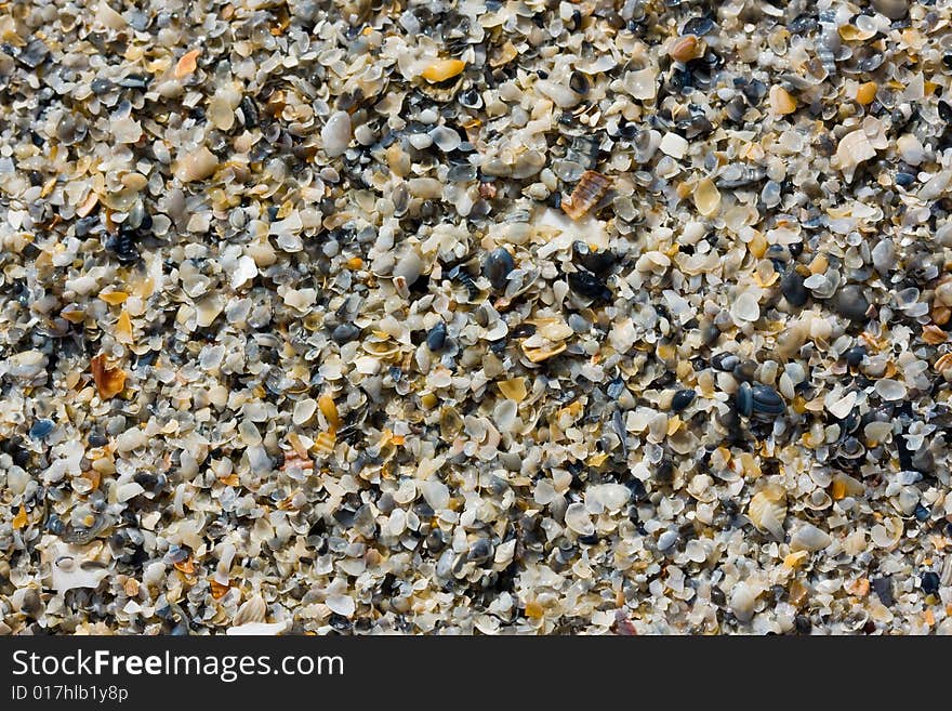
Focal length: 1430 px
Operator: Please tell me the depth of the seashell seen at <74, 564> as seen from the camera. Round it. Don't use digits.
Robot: Twenty-three centimetres.
